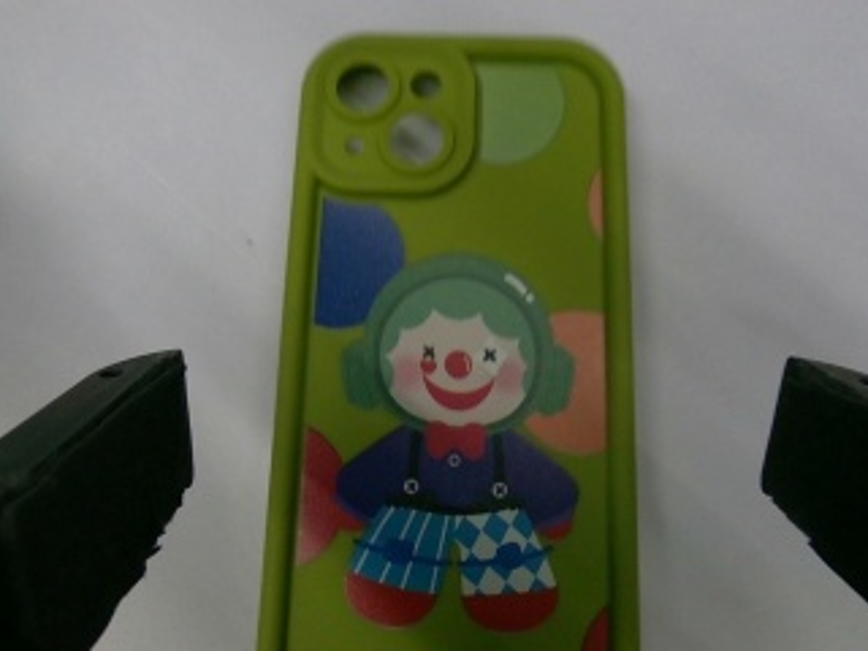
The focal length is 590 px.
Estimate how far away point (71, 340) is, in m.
0.142
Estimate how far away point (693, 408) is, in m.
0.131
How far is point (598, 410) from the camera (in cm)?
12.2
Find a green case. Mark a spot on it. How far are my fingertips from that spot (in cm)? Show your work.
Where the fingertips would meet: at (464, 360), depth ≈ 11.2 cm
Green case: at (451, 530), depth ≈ 11.9 cm
Forward = object depth - fingertip depth = 11.9 - 11.2 = 0.7 cm
Right of the fingertips ≈ -0.2 cm
Down from the fingertips ≈ 3.5 cm
Distance = sqrt(forward^2 + right^2 + down^2) = sqrt(0.7^2 + (-0.2)^2 + 3.5^2) = 3.6 cm
